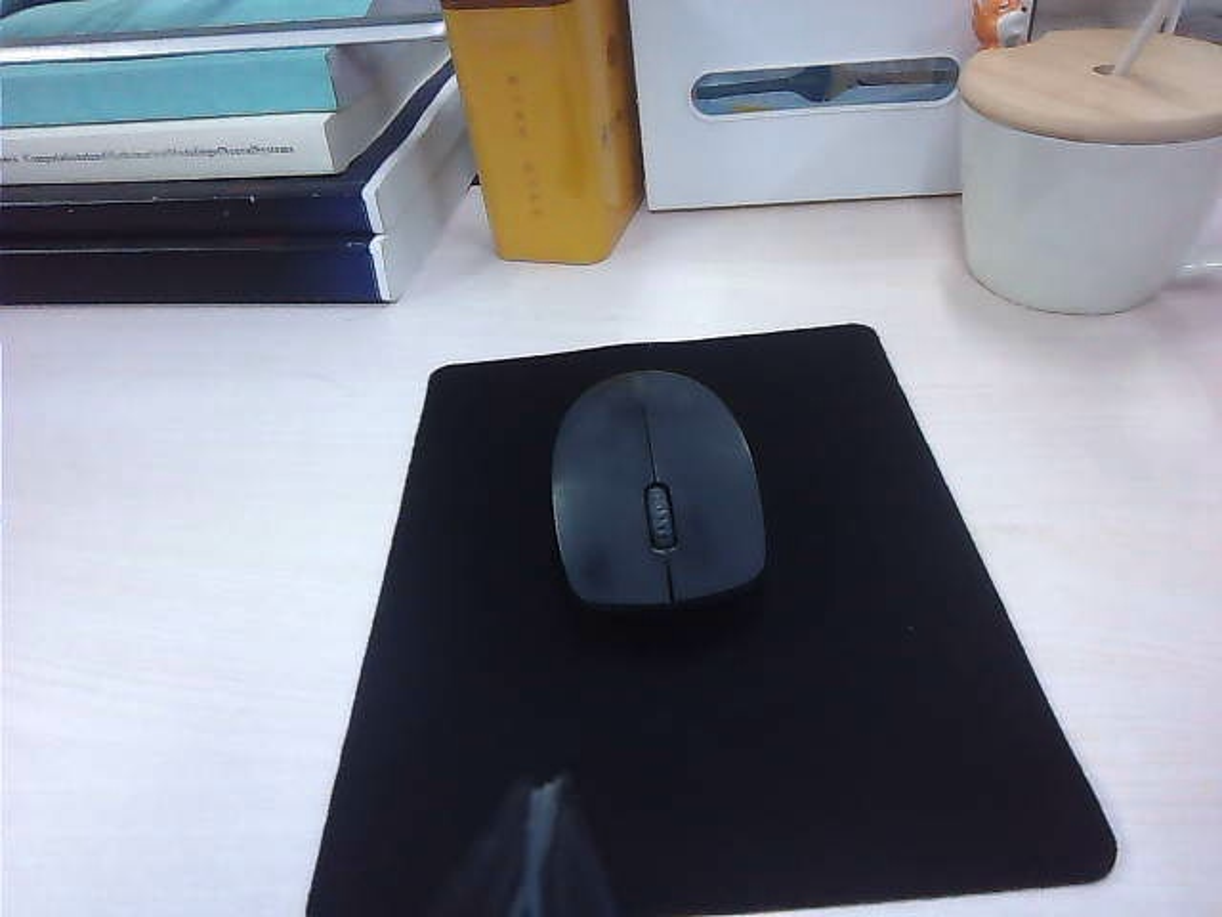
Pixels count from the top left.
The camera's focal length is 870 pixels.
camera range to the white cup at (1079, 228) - 318mm.
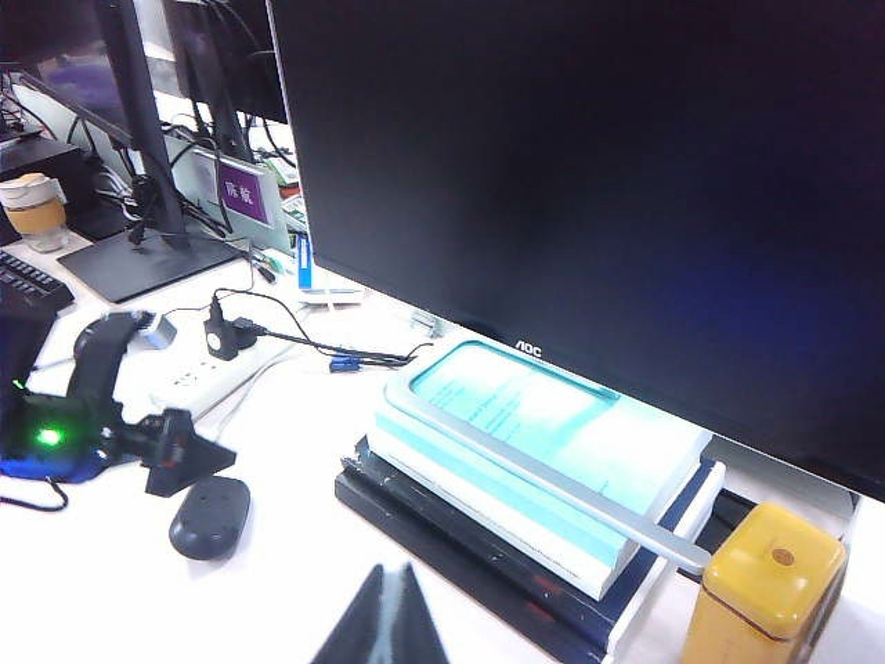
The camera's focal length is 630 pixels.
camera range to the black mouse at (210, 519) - 575mm.
